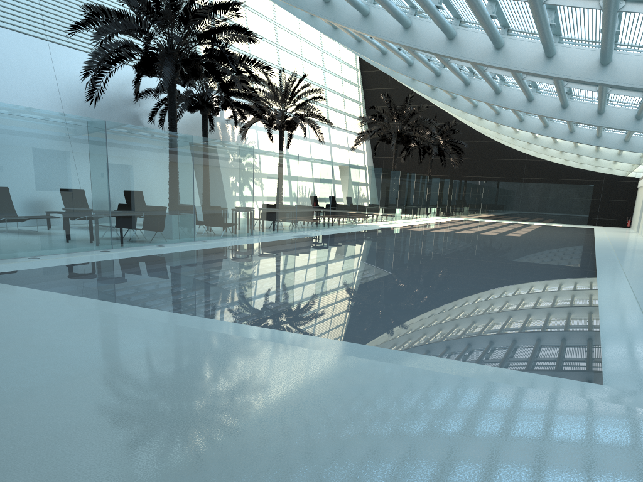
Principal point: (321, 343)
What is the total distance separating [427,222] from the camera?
105ft

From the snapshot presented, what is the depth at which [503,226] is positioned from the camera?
3123cm

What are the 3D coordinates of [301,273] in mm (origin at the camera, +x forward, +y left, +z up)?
(10093, 376, 1271)

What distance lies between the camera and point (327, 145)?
35.9 metres

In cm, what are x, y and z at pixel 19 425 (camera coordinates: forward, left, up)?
(330, 182, -50)

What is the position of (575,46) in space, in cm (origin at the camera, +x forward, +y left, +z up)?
(988, -458, 535)

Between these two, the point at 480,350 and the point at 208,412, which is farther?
the point at 480,350

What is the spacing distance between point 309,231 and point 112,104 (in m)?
8.45

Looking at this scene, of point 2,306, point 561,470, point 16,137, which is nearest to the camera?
point 561,470

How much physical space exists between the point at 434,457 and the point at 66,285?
21.9 feet

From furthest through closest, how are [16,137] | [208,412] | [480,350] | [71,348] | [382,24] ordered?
[382,24] → [16,137] → [480,350] → [71,348] → [208,412]

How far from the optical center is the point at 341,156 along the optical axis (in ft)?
124

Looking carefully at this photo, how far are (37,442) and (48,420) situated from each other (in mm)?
310

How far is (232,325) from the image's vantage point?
239 inches

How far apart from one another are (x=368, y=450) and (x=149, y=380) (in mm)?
1885

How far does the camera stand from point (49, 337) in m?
5.16

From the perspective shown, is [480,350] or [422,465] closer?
[422,465]

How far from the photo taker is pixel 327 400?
3925 mm

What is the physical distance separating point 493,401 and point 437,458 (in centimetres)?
112

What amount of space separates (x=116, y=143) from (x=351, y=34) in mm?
8942

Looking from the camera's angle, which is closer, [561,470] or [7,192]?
[561,470]

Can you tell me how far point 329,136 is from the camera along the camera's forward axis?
3634cm

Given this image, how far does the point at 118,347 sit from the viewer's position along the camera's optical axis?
495cm
